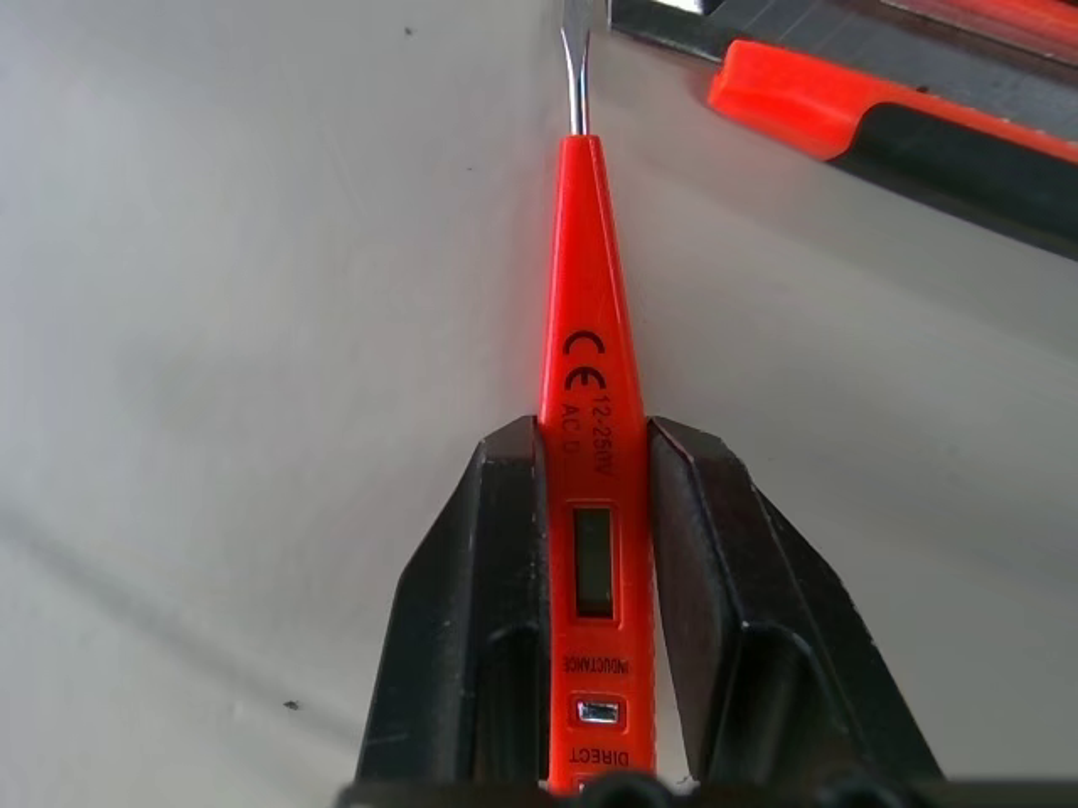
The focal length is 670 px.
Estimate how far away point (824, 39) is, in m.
0.10
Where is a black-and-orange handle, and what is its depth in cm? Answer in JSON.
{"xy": [986, 169], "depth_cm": 8.9}
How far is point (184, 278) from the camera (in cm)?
10.5
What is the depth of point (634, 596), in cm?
9.3
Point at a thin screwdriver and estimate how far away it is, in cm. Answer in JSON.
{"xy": [593, 428], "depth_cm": 9.3}
